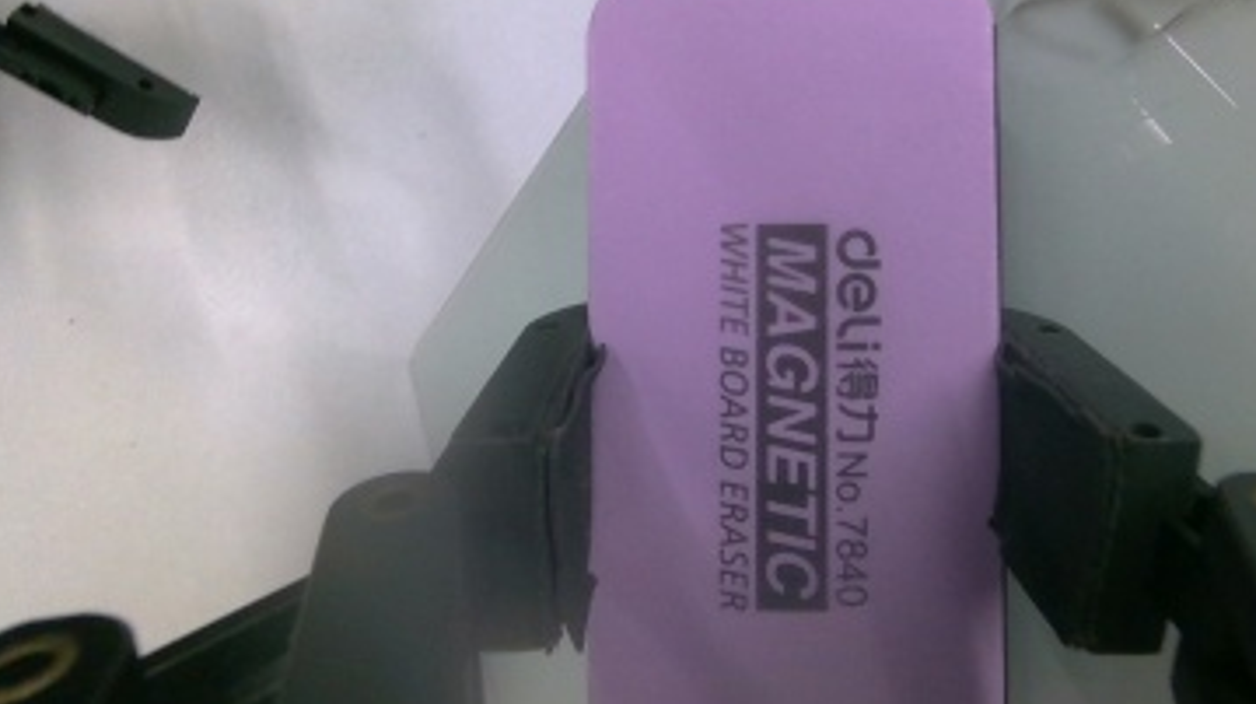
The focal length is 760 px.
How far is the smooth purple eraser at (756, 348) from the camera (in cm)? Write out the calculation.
Physical size ≈ 4.5 cm
Edge pixels: (607, 348), (995, 348)
Size in the image = 995 - 607 = 388 px
Distance from the camera = focal length × physical size / size in the image = 760 × 4.5 / 388 = 8.8 cm
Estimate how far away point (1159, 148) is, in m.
0.098
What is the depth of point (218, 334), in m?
0.244
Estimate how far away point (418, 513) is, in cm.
6.4
